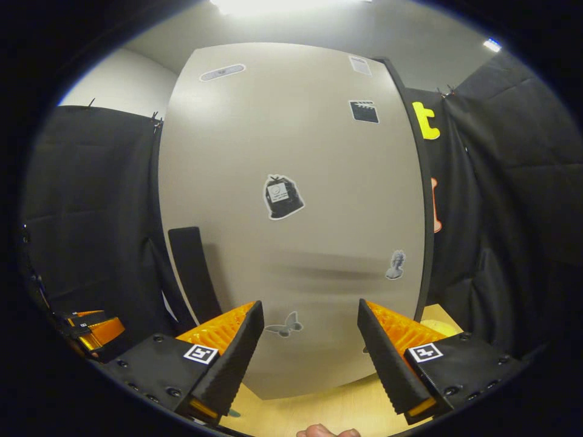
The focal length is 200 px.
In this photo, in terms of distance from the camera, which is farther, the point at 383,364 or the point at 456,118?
the point at 456,118

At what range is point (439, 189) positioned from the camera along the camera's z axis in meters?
0.785

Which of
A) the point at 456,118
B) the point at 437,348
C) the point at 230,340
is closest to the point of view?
the point at 437,348

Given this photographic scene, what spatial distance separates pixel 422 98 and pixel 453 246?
1014 mm

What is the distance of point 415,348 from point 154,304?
113.0cm

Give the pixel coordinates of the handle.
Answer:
[192, 273]

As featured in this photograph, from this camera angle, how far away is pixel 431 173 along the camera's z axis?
0.785m

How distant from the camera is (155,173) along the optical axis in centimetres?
91.8

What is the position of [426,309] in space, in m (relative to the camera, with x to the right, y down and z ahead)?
(0.646, 0.505, 0.686)

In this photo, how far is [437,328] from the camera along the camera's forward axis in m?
0.402

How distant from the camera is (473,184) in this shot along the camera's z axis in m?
0.685

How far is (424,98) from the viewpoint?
75.5cm

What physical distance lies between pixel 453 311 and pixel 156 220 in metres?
1.781

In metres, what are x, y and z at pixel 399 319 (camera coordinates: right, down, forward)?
(0.071, 0.077, 0.099)

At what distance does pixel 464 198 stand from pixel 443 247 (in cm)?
33.2

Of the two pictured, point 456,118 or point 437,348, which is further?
point 456,118

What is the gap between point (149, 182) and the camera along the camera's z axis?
88.4 cm

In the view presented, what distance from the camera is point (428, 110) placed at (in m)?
0.758
